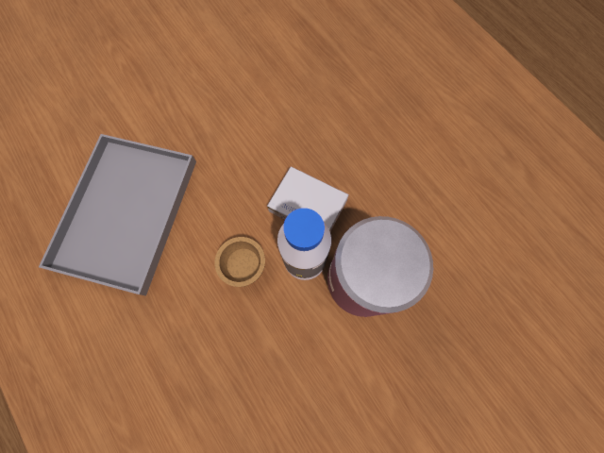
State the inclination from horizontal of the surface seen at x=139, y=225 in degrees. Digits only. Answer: 0
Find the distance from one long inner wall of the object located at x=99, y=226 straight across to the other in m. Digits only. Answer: 0.106
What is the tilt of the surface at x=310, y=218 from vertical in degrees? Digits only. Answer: 90
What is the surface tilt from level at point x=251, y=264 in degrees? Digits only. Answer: 0
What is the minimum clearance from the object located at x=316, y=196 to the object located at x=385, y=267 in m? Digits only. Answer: 0.020
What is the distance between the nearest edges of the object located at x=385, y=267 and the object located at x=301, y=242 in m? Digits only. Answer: 0.005
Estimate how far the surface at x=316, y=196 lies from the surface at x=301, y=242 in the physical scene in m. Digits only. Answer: 0.128
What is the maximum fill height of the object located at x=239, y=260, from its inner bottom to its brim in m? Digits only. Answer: 0.017
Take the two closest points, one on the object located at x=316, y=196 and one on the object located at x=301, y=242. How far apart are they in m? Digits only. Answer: 0.006
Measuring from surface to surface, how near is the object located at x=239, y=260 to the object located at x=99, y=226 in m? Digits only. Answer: 0.064
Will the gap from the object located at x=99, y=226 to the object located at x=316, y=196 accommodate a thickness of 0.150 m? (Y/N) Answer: N
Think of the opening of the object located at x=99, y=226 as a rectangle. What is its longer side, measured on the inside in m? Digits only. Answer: 0.154
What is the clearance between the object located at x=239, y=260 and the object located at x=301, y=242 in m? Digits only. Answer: 0.018
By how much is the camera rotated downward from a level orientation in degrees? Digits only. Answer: 74
